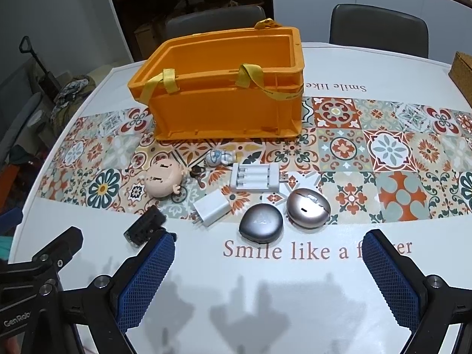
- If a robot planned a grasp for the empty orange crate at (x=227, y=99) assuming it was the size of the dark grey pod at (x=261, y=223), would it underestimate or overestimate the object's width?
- underestimate
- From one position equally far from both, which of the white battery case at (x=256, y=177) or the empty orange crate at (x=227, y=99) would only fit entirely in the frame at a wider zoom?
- the empty orange crate
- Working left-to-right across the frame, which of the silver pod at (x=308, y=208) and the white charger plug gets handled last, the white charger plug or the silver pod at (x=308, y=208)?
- the silver pod
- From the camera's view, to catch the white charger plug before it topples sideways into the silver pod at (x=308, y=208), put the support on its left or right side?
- right
